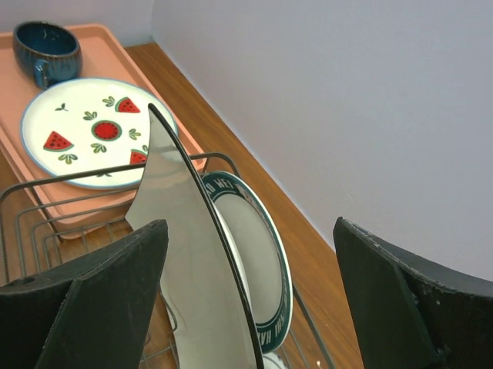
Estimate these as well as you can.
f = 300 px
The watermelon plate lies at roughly 42.9 cm from the camera.
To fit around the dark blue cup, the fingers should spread 8.6 cm.
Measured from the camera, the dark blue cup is 44.5 cm away.
